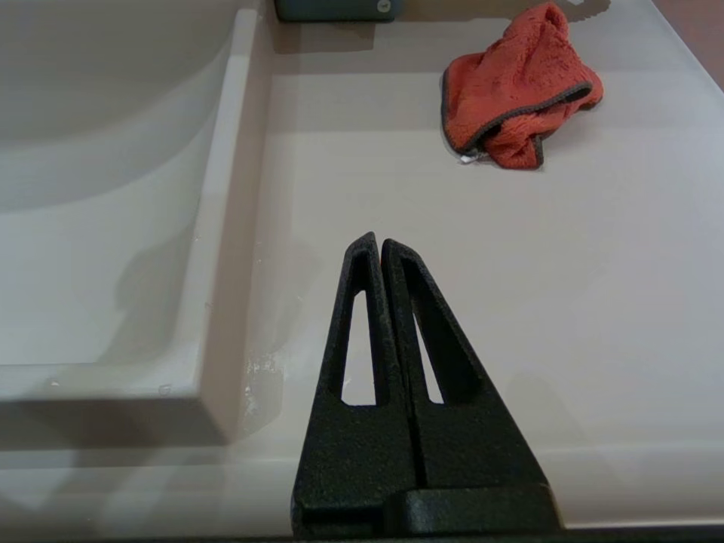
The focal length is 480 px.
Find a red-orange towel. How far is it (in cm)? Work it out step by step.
Location: (519, 86)
Edge pixels: (449, 147), (579, 55)
Size in pixels = √((579 − 449)² + (147 − 55)²) = 159 px
True size ≈ 11.3 cm
Depth = focal length × true size ÷ size in pixels = 480 × 11.3 ÷ 159 = 34.1 cm
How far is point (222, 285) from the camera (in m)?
0.236
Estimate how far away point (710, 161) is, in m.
0.338
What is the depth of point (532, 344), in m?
0.263
